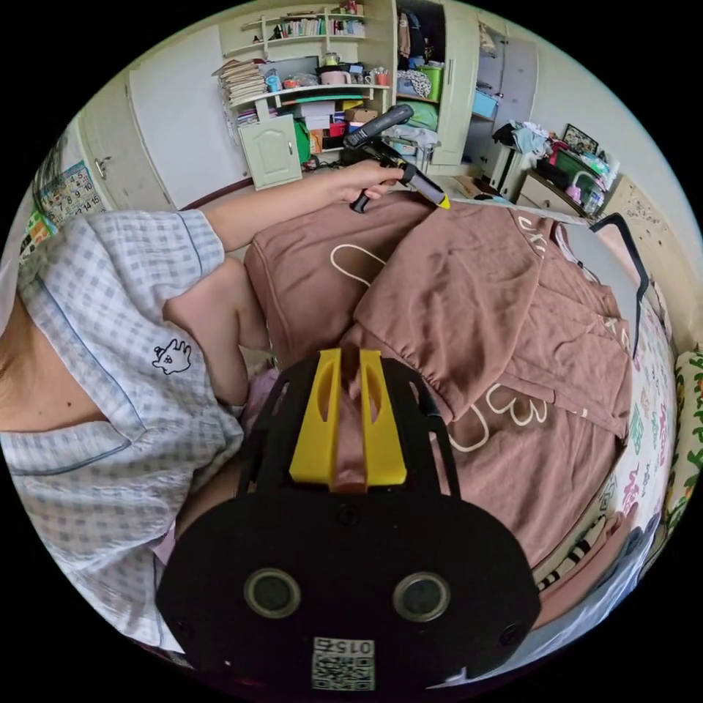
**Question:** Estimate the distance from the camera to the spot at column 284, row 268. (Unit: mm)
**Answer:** 242 millimetres.

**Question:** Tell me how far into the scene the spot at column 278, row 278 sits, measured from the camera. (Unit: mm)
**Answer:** 236 millimetres.

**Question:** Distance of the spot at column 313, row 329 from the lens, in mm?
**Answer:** 202 millimetres.

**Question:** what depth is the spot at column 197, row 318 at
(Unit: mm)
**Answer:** 260 millimetres.

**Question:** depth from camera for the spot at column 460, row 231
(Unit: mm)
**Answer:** 270 millimetres.

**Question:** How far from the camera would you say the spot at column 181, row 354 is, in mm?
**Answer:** 235 millimetres.

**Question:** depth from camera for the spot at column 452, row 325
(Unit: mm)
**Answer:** 174 millimetres.

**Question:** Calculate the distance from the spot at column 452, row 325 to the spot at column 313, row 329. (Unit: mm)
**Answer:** 134 millimetres.

